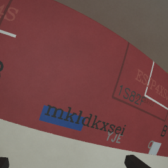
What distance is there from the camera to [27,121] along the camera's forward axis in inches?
4.98

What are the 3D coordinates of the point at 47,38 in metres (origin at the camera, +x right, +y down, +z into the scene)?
(-0.031, -0.041, 0.130)

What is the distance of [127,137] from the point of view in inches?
7.19

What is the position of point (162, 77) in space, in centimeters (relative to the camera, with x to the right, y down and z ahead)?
(11.7, -1.1, 20.5)

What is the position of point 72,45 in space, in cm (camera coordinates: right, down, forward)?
(-1.0, -3.7, 14.1)

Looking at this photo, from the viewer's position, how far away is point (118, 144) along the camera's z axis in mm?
177

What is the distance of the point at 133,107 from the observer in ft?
0.595

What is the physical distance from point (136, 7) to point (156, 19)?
62 mm

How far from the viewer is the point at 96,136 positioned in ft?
0.529

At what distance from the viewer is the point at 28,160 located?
12.8 centimetres

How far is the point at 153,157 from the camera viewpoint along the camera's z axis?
21.8 cm

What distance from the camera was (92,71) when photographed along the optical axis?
5.96 inches

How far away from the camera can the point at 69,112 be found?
0.144m
